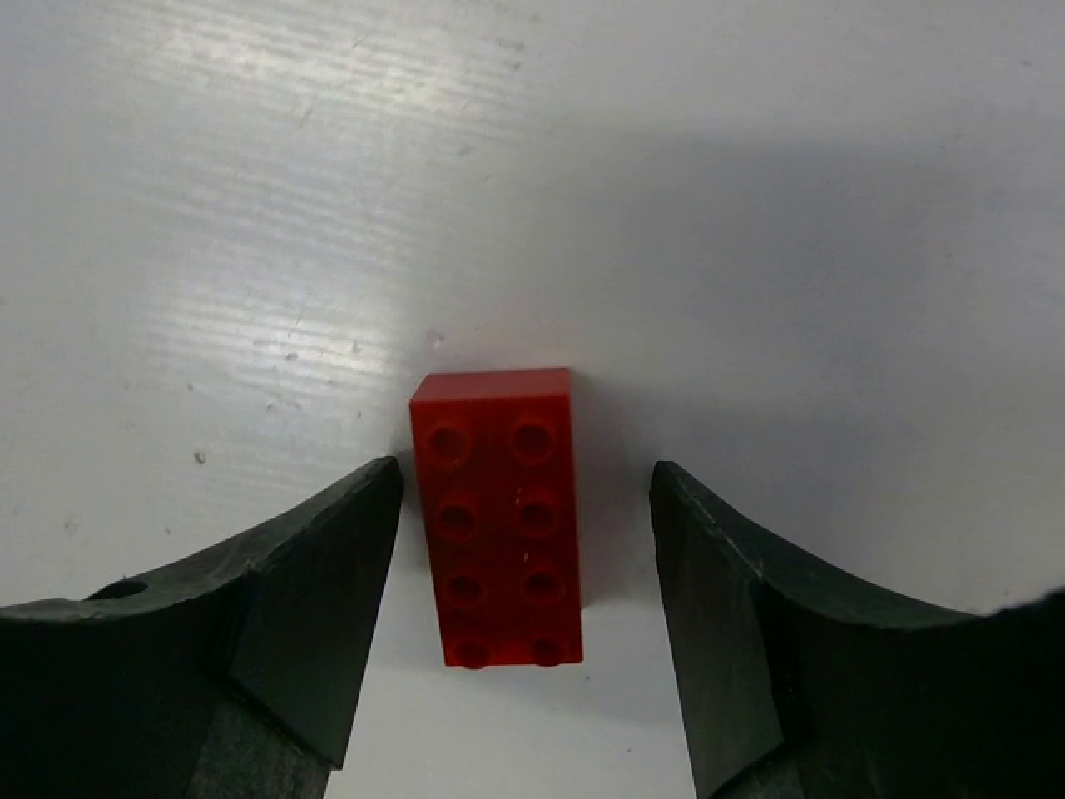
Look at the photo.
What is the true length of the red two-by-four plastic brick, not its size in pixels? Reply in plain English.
It comes to about 6.4 centimeters.

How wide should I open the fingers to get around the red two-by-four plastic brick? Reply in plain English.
I'd say 3.1 centimeters.

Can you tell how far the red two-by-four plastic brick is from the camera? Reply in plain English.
Looks like 12.5 centimeters.

